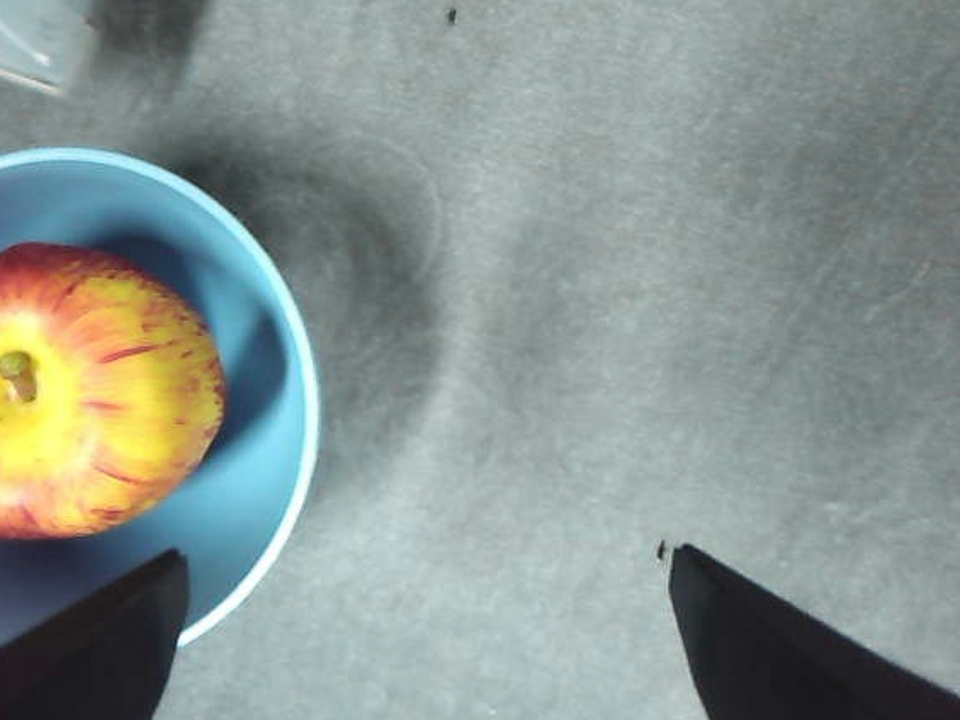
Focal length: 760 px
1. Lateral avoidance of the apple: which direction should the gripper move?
right
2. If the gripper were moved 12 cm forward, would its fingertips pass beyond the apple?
yes
